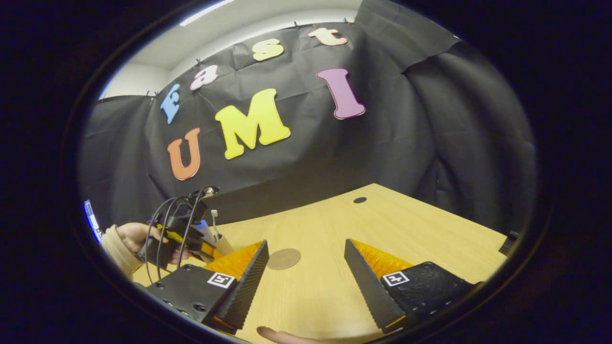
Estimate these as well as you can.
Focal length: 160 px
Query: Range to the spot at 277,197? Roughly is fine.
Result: 0.72 m.
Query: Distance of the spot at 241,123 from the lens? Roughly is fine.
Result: 0.68 m.
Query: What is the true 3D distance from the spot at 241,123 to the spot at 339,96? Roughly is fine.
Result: 0.49 m.
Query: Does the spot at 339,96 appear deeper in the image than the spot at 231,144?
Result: No.
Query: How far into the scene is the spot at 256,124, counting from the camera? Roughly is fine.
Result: 0.68 m.
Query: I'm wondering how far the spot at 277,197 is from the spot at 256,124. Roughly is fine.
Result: 0.41 m.
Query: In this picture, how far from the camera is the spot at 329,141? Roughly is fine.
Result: 0.65 m.
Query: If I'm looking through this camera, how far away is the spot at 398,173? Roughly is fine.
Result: 0.66 m.
